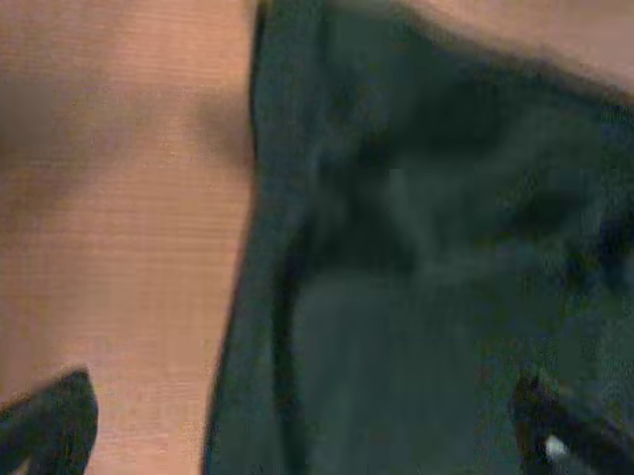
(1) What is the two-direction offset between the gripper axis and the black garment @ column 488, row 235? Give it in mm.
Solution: You'd move 104 mm to the right and 34 mm down.
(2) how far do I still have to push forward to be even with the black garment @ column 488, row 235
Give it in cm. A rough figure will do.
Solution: Still 15 cm.
